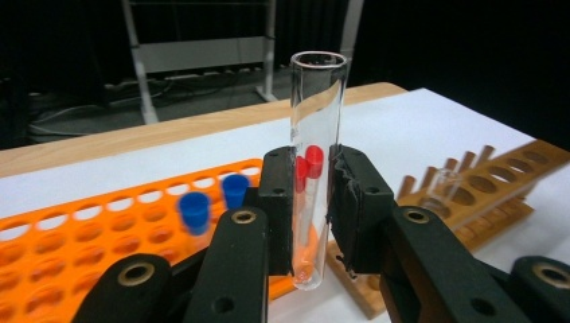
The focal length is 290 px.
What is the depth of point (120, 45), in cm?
181.5
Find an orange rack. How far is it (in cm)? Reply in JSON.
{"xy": [63, 240], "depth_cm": 20.1}
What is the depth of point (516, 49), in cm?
89.6
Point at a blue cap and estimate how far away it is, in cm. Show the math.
Pixel: (192, 202)
Endpoints: (193, 193), (193, 234)
Span in the image = 234 - 193 = 41 px
Physical span ~ 2.2 cm
Distance = focal length * physical span / span in the image = 290 * 2.2 / 41 = 15.6 cm
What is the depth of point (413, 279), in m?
0.059
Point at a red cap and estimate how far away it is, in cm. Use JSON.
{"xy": [313, 154], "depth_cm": 7.8}
